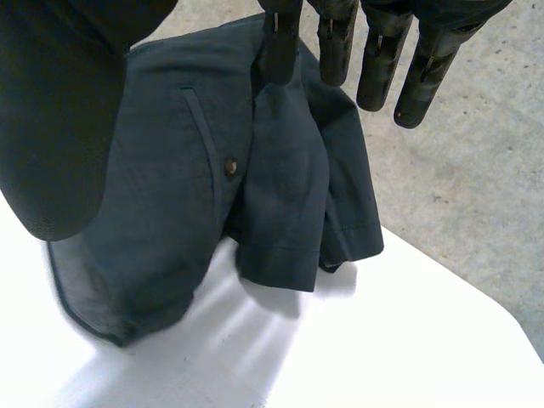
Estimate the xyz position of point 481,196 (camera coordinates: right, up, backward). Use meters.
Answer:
(0.400, 0.008, -0.625)

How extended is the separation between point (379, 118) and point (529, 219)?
1.080 ft

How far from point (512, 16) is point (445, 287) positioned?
0.471m

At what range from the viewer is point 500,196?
61.4 centimetres

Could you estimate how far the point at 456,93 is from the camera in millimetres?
605

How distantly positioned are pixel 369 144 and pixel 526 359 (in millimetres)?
434

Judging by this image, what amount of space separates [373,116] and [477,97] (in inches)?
7.09

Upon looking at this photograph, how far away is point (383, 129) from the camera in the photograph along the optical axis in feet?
2.172

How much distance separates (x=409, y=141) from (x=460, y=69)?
15.0 centimetres

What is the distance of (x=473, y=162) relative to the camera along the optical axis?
0.619 m

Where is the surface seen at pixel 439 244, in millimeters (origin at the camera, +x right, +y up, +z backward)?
(343, -87, -669)

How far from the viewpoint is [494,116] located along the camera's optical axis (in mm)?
591

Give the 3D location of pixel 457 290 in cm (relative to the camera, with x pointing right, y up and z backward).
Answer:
(34.3, -16.2, -60.4)

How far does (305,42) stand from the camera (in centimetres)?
67.9

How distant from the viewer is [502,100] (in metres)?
0.582

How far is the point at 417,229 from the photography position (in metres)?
0.679

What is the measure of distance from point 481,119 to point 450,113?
0.052 meters

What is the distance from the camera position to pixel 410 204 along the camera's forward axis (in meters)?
0.674
